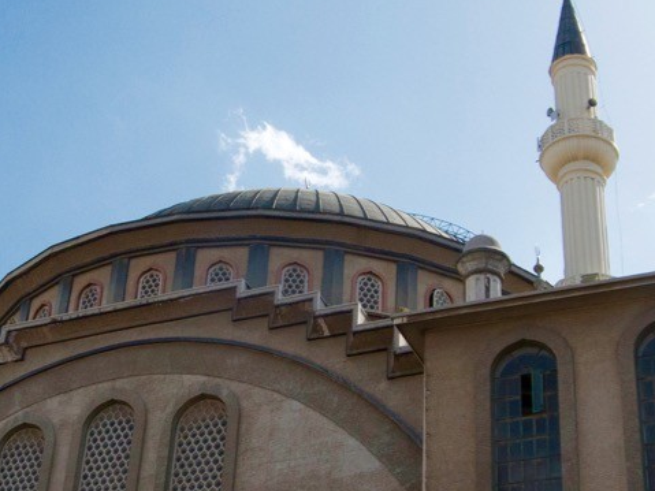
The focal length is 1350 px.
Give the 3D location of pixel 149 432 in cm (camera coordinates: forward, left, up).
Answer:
(1968, 262, -276)

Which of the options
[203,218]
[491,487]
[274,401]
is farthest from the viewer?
[203,218]

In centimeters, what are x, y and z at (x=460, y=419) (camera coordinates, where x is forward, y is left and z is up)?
(1679, -163, -215)

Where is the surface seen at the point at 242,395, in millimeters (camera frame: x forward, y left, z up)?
(19283, 1219, -2162)

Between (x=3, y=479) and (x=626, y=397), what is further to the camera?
(x=3, y=479)

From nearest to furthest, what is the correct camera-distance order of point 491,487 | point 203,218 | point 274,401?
point 491,487
point 274,401
point 203,218

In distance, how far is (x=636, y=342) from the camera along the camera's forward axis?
16.5m

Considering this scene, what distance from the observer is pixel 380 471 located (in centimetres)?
1752

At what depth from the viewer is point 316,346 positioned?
19.1 m

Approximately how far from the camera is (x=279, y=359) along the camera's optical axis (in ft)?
63.3

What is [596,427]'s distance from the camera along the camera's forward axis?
16.1 meters

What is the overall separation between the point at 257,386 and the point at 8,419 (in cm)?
449

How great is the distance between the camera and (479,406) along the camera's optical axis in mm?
16780

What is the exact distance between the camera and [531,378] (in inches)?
666

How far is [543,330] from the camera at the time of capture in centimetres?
1700

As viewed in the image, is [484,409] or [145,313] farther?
[145,313]

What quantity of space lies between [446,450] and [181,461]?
4547 mm

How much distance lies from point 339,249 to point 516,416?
9.69m

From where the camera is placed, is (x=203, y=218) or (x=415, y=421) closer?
(x=415, y=421)

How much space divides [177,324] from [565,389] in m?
6.61

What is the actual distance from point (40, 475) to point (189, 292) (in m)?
3.59

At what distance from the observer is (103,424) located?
20.4 m

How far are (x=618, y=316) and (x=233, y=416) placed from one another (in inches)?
222
